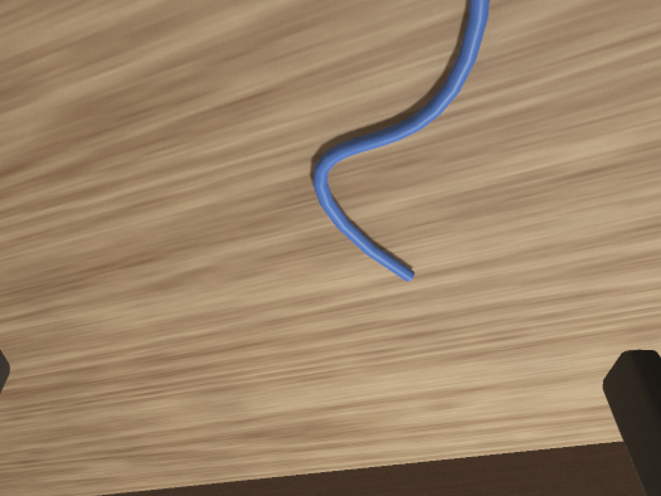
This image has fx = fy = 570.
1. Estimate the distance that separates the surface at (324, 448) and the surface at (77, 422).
7.1 in
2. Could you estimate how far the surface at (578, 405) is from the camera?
14.4 in
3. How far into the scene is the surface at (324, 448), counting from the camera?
16.6 in
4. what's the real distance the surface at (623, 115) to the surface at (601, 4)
1.8 in
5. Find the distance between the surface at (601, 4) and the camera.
7.5 in
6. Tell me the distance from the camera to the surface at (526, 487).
101.0 in
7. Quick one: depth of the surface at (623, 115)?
8.6 in
